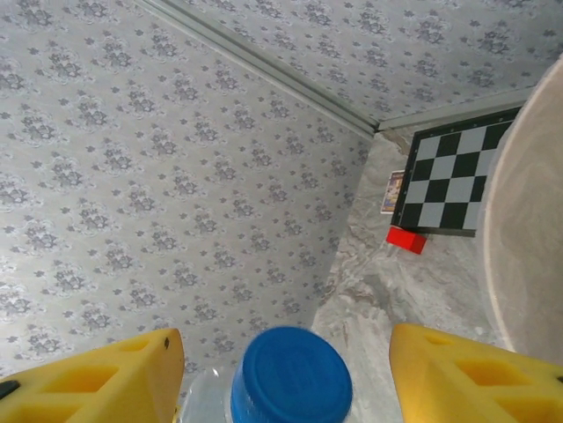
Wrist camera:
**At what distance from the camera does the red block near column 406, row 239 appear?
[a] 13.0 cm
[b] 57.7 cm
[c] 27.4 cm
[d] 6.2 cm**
b

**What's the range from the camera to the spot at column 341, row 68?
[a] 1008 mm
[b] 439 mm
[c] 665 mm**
c

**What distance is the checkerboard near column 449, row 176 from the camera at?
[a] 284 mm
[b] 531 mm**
b

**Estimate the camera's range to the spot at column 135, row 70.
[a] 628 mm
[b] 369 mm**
a

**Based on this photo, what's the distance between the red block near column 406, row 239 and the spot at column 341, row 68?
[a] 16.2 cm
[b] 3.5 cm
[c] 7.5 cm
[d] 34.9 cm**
d

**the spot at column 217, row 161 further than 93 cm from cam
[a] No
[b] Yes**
a

